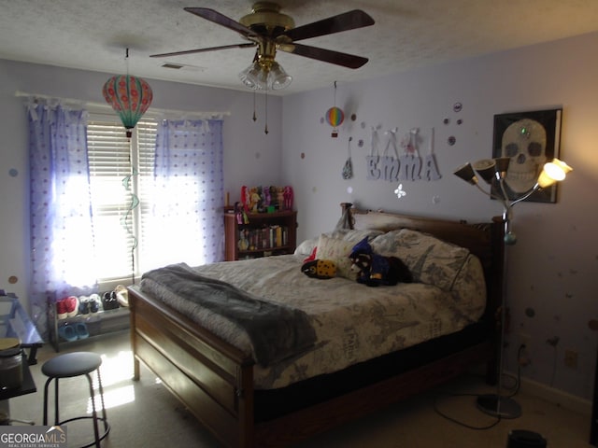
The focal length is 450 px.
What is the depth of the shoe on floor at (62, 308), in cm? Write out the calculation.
Endpoints: (60, 299), (63, 319)
True size ≈ 16.7 cm
Size in pixels = √((63 - 60)² + (319 - 299)²) = 20 px
Distance = focal length · true size / size in pixels = 450 · 16.7 / 20 = 375.8 cm
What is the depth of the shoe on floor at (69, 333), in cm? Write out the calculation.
Endpoints: (58, 333), (76, 333)
True size ≈ 15.4 cm
Size in pixels = 76 - 58 = 18 px
Distance = focal length · true size / size in pixels = 450 · 15.4 / 18 = 385.0 cm
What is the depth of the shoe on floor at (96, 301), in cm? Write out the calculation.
Endpoints: (95, 293), (96, 312)
True size ≈ 17.0 cm
Size in pixels = √((96 - 95)² + (312 - 293)²) = 19 px
Distance = focal length · true size / size in pixels = 450 · 17.0 / 19 = 402.6 cm
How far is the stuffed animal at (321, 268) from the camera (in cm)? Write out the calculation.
Endpoints: (301, 267), (337, 270)
True size ≈ 26.9 cm
Size in pixels = √((337 - 301)² + (270 - 267)²) = 36 px
Distance = focal length · true size / size in pixels = 450 · 26.9 / 36 = 336.2 cm
